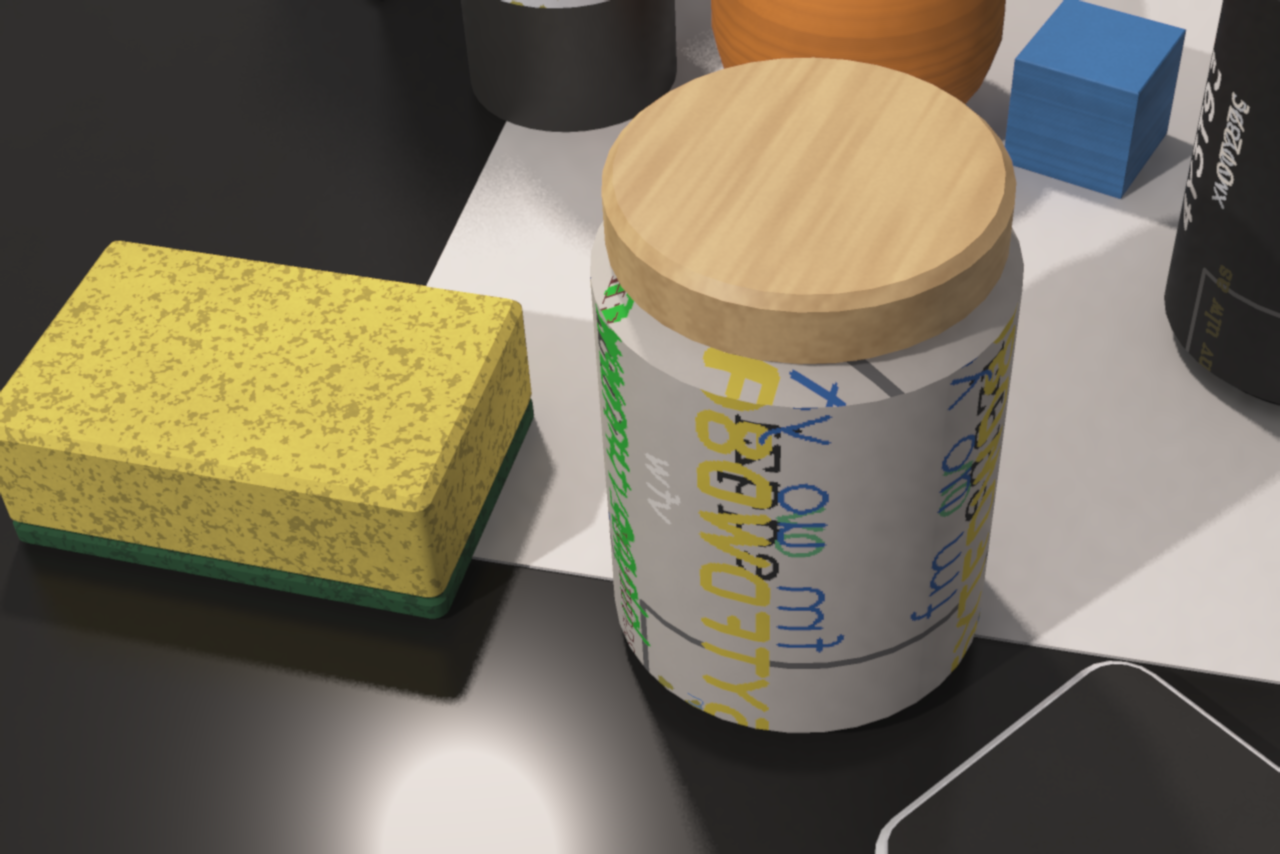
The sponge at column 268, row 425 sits 15.6 in from the camera.
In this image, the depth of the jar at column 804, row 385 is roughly 12.2 in.
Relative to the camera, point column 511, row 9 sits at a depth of 19.9 in.
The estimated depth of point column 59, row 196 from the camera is 20.4 in.
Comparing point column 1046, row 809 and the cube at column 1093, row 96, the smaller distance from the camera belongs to point column 1046, row 809.
